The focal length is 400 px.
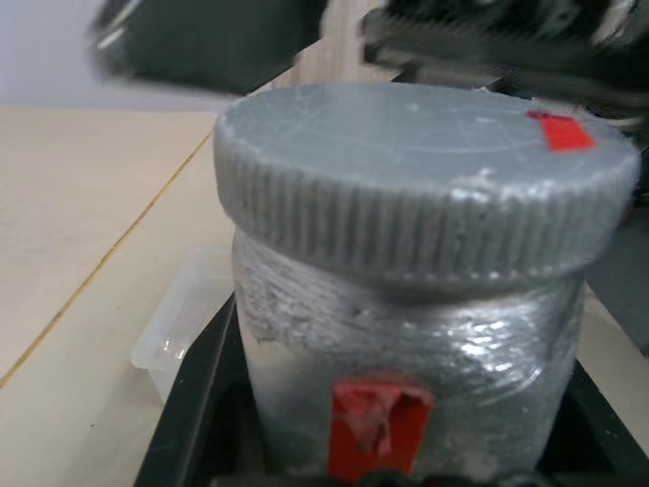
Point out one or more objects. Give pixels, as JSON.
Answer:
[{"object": "clear box", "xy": [183, 324]}]

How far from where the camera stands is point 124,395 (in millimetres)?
215

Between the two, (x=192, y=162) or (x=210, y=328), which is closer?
(x=210, y=328)

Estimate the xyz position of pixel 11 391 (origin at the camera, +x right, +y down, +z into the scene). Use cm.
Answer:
(-17.2, 8.0, 21.6)

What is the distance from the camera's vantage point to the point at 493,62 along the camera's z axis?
0.080 meters

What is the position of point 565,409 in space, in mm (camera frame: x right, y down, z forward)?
(39, 27, 65)

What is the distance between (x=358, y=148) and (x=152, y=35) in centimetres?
3.8

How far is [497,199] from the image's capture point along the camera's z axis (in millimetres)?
46

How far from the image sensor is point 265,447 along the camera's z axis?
64 millimetres

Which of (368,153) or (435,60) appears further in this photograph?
(435,60)

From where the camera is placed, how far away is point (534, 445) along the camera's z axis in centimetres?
6.2

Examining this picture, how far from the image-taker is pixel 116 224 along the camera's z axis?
1.166 ft

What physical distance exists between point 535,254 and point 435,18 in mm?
58

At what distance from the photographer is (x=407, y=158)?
0.172 feet

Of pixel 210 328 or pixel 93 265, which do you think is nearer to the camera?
pixel 210 328

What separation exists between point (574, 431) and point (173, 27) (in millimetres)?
92

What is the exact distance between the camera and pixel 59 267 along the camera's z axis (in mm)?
304

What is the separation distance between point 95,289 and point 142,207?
0.390 ft
